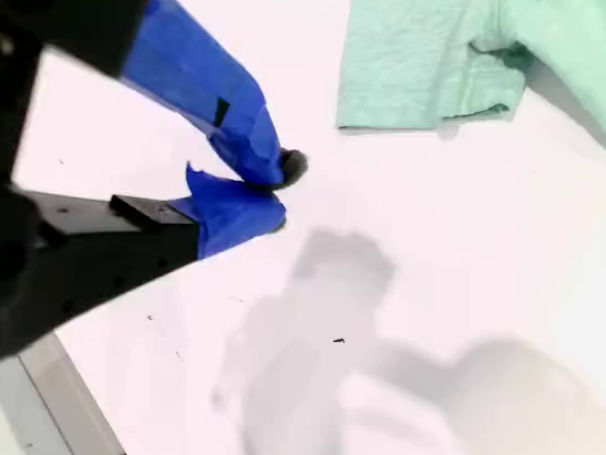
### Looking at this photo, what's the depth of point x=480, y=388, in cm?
13.6 cm

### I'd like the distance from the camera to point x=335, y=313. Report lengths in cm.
16.5 cm

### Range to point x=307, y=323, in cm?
17.2 cm

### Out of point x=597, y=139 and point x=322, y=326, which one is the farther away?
Point x=322, y=326

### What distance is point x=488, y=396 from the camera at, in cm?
13.5 cm

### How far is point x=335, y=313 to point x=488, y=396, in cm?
5.9 cm

